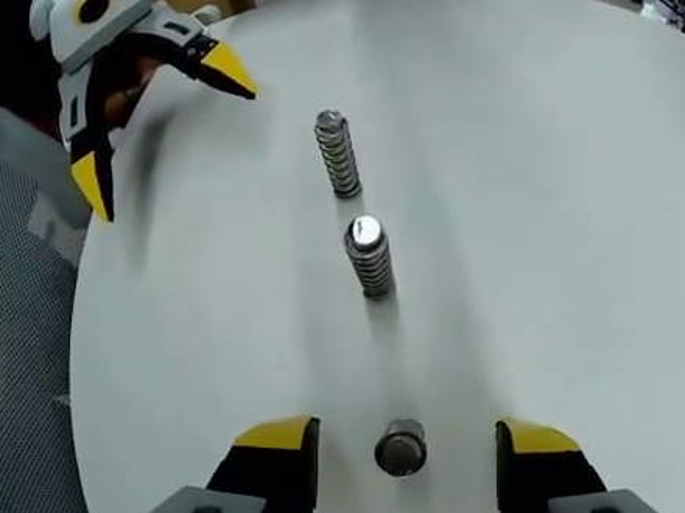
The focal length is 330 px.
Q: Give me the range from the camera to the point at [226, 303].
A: about 179 mm
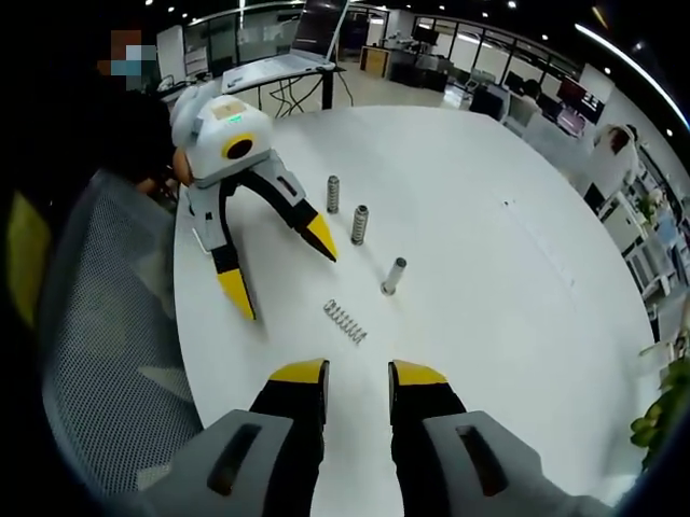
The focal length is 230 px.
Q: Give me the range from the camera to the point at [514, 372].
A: about 207 mm
